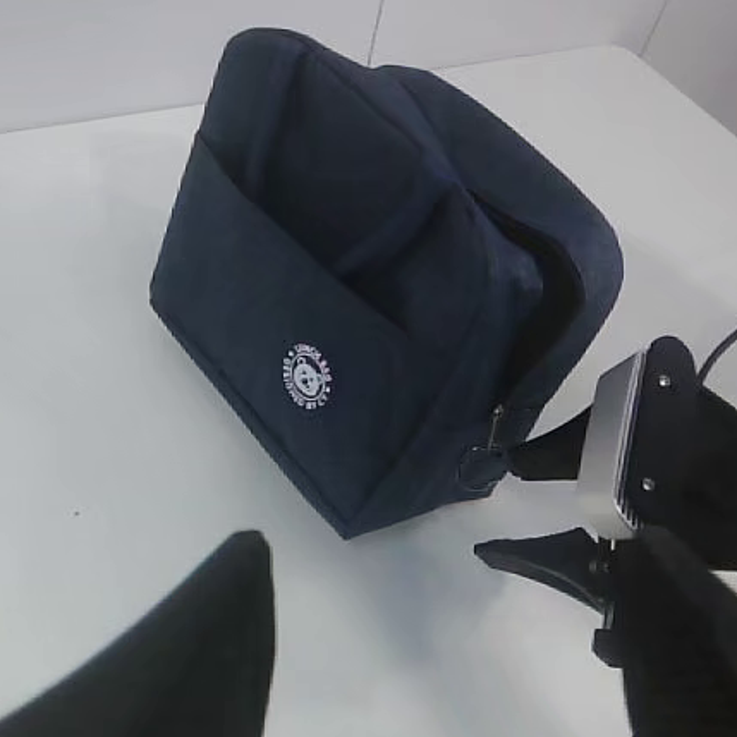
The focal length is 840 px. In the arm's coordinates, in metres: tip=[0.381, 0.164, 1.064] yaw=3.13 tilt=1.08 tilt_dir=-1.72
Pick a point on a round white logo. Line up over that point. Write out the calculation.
Round white logo: pixel (308, 377)
Spot straight below the gripper: below the picture
Offset right in the picture ≈ -0.010 m
Offset up in the picture ≈ 0.218 m
Picture right, in the arm's axes = (cos(yaw), sin(yaw)) = (cos(3.13), sin(3.13)) = (-1.000, 0.012)
Picture up, in the arm's axes = (-sin(yaw), cos(yaw)) = (-0.012, -1.000)
Move = offset right × picture right + offset up × picture up = -0.010 × (-1.000, 0.012) + 0.218 × (-0.012, -1.000) = (0.007, -0.218) m
New position = tip + move = (0.381, 0.164) + (0.007, -0.218) = (0.388, -0.054) m
Length of the move = √(0.007² + (-0.218)²) = 0.218 m
Lined up before moving (within 0.02 m)? 0.218 ≥ 0.02, so no
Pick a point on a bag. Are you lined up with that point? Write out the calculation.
Bag: pixel (385, 279)
Spot straight below the gripper: below the picture
Offset right in the picture ≈ 0.015 m
Offset up in the picture ≈ 0.228 m
Picture right, in the arm's axes = (cos(yaw), sin(yaw)) = (cos(3.13), sin(3.13)) = (-1.000, 0.012)
Picture up, in the arm's axes = (-sin(yaw), cos(yaw)) = (-0.012, -1.000)
Move = offset right × picture right + offset up × picture up = 0.015 × (-1.000, 0.012) + 0.228 × (-0.012, -1.000) = (-0.018, -0.228) m
New position = tip + move = (0.381, 0.164) + (-0.018, -0.228) = (0.363, -0.064) m
Length of the move = √((-0.018)² + (-0.228)²) = 0.229 m
Lined up (within 0.02 m)? 0.229 ≥ 0.02, so no
